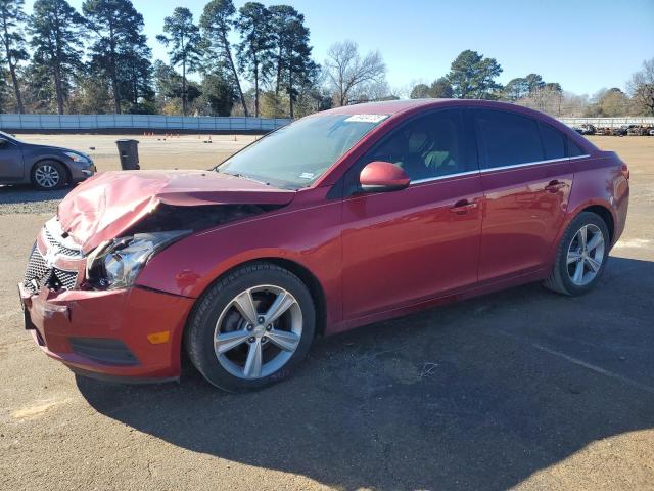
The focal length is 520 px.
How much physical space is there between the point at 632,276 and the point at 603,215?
0.97 metres

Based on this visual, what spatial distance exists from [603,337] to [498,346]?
0.87 meters

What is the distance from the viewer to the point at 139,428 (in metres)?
2.75

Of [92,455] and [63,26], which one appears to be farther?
[63,26]

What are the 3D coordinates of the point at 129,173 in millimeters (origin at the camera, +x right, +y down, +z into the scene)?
(-1409, -513, 3695)

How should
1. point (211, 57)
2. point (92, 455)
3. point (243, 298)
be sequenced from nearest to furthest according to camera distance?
point (92, 455), point (243, 298), point (211, 57)

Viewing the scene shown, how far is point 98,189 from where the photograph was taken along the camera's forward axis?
3.41 meters

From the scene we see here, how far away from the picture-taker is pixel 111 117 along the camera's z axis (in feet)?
175

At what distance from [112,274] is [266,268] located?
819mm

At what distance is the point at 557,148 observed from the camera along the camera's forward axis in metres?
4.52

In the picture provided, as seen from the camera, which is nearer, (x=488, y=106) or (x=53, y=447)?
(x=53, y=447)

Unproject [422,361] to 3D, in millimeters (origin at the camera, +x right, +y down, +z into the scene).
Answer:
(641, 778, 3477)

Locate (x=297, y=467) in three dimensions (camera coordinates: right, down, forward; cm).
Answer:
(-14, 105, 244)

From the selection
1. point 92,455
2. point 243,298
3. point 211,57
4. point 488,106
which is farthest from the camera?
point 211,57

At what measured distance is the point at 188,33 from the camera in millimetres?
71938

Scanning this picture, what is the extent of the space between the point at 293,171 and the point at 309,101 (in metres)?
71.8

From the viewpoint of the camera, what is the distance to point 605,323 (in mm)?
4160

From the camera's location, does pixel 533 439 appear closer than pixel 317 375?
Yes

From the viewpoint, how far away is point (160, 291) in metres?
2.69

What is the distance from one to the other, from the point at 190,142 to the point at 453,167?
109 feet

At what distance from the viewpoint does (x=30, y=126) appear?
1951 inches

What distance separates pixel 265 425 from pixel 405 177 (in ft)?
5.43

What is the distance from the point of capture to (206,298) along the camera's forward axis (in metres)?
2.83
